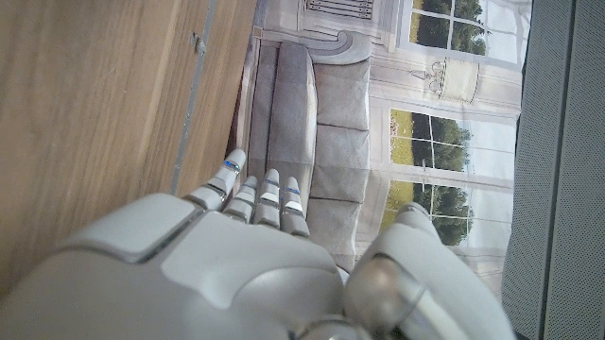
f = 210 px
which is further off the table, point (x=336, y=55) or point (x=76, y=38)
Point (x=336, y=55) is higher.
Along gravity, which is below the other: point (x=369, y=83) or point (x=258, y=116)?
Point (x=258, y=116) is lower.
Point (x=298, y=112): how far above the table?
Its height is 156 millimeters.
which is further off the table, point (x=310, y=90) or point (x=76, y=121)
It's point (x=310, y=90).
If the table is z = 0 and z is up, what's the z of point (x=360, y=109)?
Its height is 317 millimeters.
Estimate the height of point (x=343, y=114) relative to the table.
Its height is 273 millimeters.
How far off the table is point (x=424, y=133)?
Its height is 509 millimeters.
